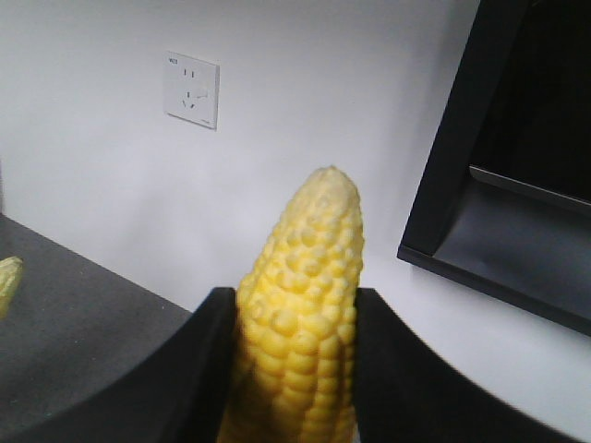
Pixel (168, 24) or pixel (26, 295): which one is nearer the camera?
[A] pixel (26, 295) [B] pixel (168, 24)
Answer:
B
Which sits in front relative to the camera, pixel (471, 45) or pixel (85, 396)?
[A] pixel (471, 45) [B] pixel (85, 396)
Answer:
A
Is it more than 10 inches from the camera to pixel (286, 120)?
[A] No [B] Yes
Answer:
B
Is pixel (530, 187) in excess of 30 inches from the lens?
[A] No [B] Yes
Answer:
A
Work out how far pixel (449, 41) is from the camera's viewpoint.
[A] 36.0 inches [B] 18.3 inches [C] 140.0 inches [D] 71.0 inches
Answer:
B
